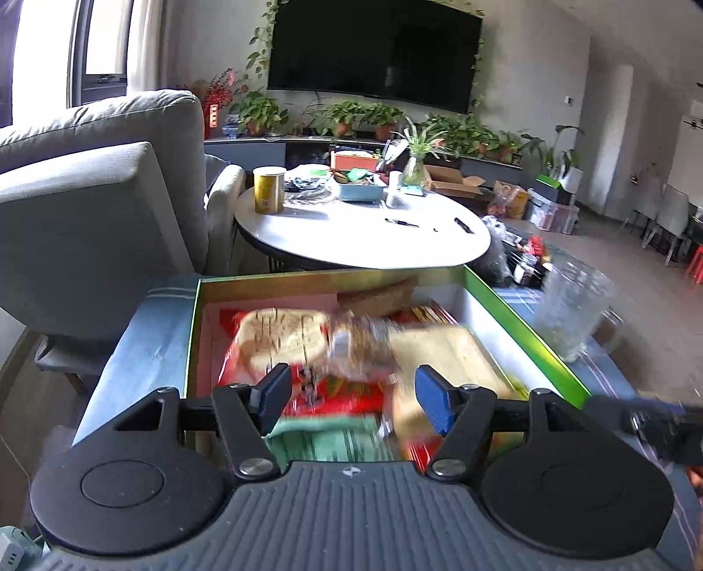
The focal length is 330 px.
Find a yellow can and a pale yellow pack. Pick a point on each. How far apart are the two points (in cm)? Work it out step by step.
Yellow can: pixel (269, 190), depth ≈ 80.6 cm
Pale yellow pack: pixel (440, 356), depth ≈ 21.9 cm
Difference across the image ≈ 41.2 cm
Depth difference = 80.6 - 21.9 = 58.7 cm
Straight-line distance = √(difference across the image² + depth difference²) = √(41.2² + 58.7²) = 71.7 cm
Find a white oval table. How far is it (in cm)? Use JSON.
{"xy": [365, 233], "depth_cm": 78.6}
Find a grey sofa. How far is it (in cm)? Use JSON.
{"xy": [88, 211], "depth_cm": 30.1}
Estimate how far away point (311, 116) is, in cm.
212.1
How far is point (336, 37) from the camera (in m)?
1.794
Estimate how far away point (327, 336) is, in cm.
23.3
